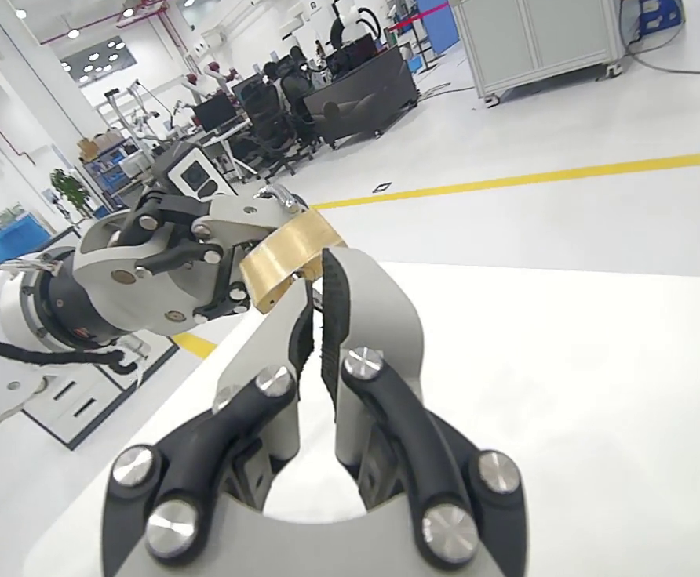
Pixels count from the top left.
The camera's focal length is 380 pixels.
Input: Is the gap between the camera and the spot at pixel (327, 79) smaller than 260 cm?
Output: No
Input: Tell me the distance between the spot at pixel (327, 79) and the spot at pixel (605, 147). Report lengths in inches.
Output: Approximately 120.8 in.
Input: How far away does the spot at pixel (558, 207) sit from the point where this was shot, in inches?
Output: Looks like 64.5 in.
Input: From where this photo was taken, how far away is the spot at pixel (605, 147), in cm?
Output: The depth is 182.3 cm.
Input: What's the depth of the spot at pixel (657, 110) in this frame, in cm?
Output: About 186.6 cm from the camera.
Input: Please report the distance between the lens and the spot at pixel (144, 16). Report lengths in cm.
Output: Looks like 532.9 cm.
